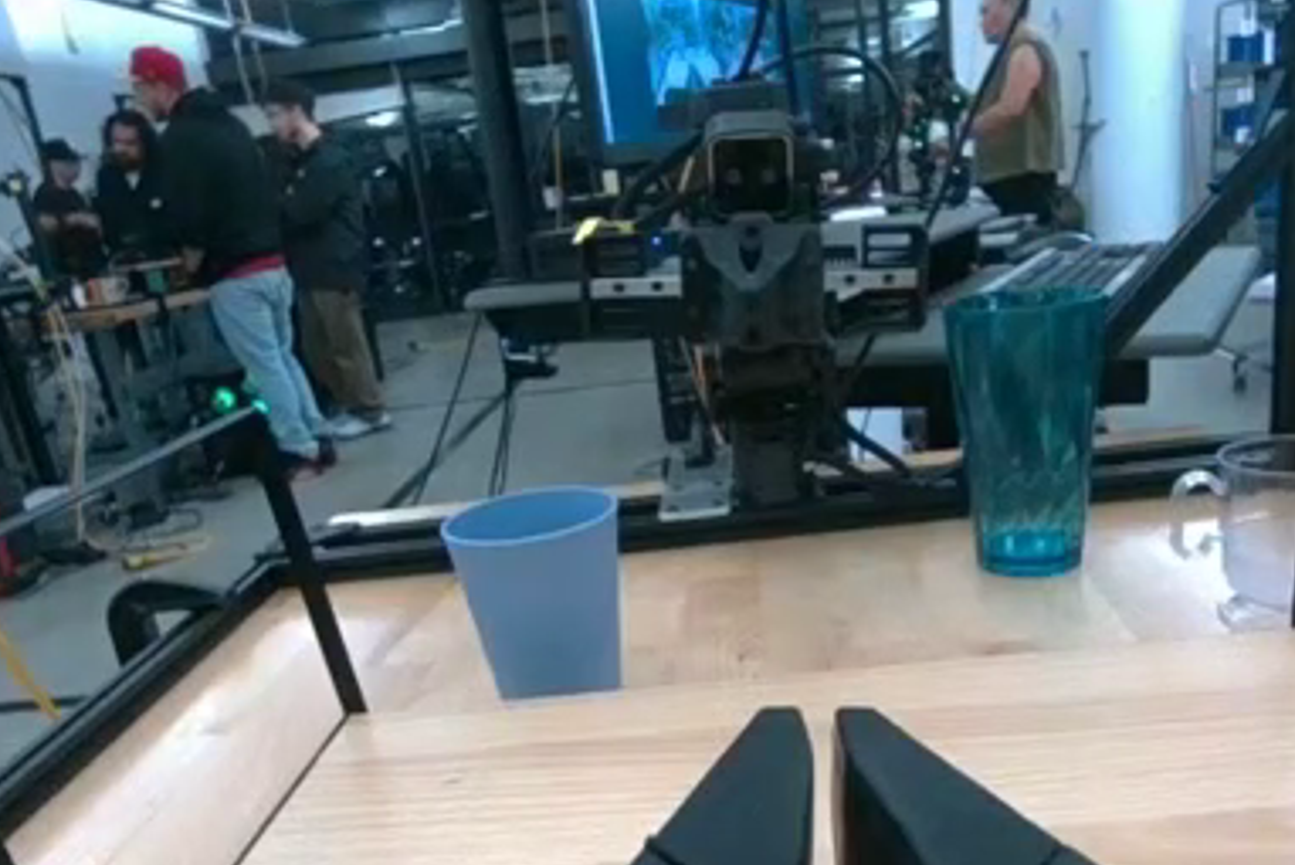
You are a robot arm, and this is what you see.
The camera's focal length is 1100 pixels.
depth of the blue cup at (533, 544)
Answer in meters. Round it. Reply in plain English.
Looks like 0.47 meters.
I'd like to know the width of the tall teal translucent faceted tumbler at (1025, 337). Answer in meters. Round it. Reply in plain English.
My estimate is 0.07 meters.
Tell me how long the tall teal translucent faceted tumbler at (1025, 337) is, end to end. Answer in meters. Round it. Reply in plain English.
around 0.16 meters
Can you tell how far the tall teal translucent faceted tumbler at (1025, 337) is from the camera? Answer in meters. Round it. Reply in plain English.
0.59 meters, roughly.
